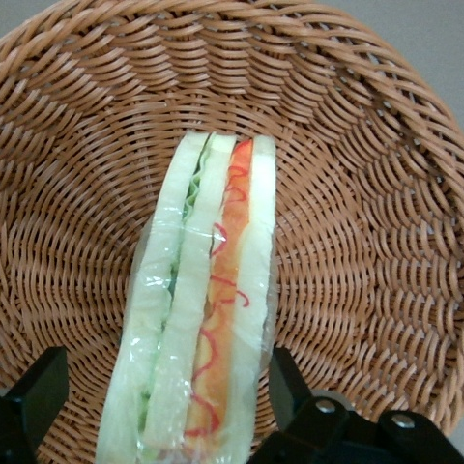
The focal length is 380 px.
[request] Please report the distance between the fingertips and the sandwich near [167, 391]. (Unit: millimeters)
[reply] 46 millimeters
